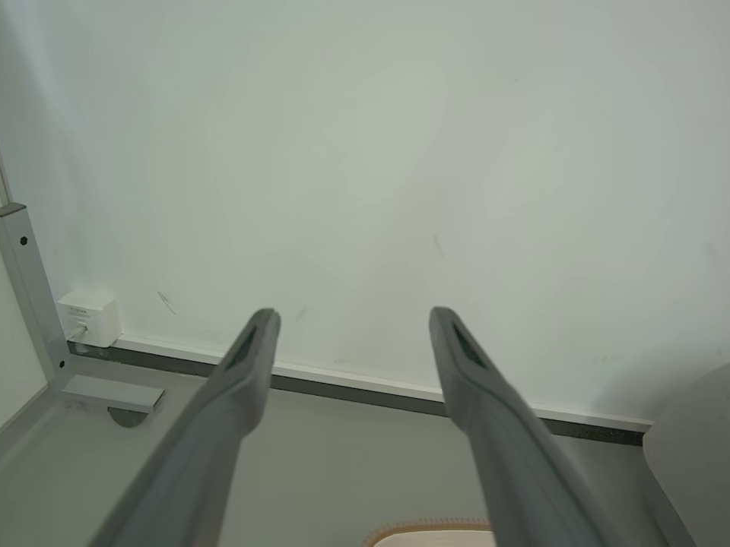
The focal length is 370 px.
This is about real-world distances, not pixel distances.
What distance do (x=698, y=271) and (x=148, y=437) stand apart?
955 mm

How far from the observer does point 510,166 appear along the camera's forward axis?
54.7 centimetres

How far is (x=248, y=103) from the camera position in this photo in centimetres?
52.3

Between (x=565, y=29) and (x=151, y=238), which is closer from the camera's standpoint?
(x=565, y=29)

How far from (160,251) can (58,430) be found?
1.164ft

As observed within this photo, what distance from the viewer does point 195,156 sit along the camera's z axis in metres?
0.555

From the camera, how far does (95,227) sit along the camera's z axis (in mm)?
611

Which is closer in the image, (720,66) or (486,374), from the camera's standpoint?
(486,374)

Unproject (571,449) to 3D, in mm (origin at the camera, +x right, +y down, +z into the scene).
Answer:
(413, 352, 733)

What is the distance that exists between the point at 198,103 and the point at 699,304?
2.836 ft

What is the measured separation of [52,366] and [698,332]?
109.6cm

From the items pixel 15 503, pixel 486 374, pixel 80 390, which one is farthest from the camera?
pixel 80 390

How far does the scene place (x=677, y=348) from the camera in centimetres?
67.1

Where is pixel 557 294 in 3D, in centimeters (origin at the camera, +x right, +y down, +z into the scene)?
(32.2, 3.6, 63.4)

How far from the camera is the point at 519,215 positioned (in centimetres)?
57.8

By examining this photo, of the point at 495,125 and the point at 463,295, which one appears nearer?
the point at 495,125

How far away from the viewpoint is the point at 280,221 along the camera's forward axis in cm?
59.6

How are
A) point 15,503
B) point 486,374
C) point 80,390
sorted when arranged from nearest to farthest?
1. point 486,374
2. point 15,503
3. point 80,390

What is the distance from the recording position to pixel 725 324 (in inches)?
25.35

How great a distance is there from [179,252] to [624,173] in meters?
0.707

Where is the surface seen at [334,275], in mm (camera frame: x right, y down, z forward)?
(-52, 3, 634)

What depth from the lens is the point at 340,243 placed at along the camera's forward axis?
608mm

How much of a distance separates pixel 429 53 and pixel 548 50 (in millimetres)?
150
